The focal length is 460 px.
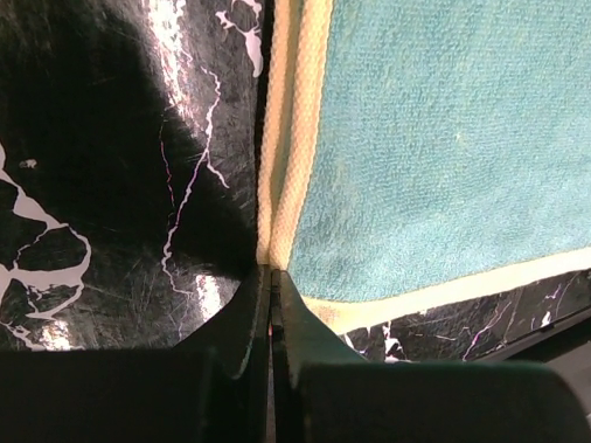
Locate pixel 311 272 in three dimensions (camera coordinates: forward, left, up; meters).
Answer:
(0.153, -0.005, -0.017)

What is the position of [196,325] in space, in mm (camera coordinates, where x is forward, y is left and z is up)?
(151, 33, -35)

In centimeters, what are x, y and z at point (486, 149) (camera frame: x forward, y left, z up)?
(16.2, -6.7, 2.5)

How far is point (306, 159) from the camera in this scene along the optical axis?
127mm

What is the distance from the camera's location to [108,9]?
3.70 inches

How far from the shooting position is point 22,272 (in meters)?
0.115

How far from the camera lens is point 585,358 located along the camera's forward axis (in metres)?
0.331

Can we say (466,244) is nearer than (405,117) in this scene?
No

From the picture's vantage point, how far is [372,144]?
0.138 meters

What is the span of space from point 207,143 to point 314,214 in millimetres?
41

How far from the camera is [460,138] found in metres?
0.153

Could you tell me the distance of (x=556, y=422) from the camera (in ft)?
0.104

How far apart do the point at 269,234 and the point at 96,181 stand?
53 millimetres

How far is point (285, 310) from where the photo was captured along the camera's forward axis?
4.07 inches

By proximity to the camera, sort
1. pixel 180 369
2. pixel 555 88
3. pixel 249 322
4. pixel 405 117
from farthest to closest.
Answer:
pixel 555 88, pixel 405 117, pixel 249 322, pixel 180 369

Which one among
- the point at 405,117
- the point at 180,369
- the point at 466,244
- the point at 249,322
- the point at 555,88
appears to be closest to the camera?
the point at 180,369

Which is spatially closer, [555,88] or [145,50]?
[145,50]

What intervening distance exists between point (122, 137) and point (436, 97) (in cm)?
9.2

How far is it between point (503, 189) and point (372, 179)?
65 millimetres

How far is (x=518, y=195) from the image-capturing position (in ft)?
0.602

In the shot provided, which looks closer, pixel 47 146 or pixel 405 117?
pixel 47 146

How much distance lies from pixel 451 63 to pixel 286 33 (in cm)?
5.5

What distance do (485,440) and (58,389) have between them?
0.030 m
